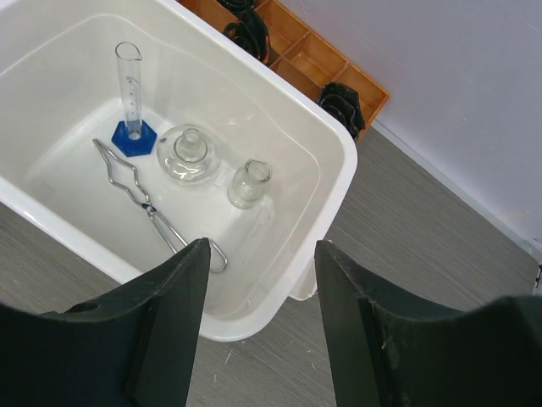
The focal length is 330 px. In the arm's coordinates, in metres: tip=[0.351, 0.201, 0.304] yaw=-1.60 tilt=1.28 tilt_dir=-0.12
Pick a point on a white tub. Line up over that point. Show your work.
White tub: at (59, 86)
Going straight down, the gripper lands at: (195, 309)
Offset right in the picture ~ -0.176 m
Offset up in the picture ~ 0.223 m
Picture right, in the arm's axes = (cos(yaw), sin(yaw)) = (cos(-1.60), sin(-1.60)) = (-0.029, -1.000)
Picture up, in the arm's axes = (-sin(yaw), cos(yaw)) = (1.000, -0.029)
Move = offset right * picture right + offset up * picture up = -0.176 * (-0.029, -1.000) + 0.223 * (1.000, -0.029) = (0.228, 0.170) m
Target = tip + move = (0.351, 0.201) + (0.228, 0.170) = (0.579, 0.371) m
Length of the move = sqrt(0.228**2 + 0.170**2) = 0.284 m
Lined up already (within 0.02 m)? 0.284 >= 0.02, so no
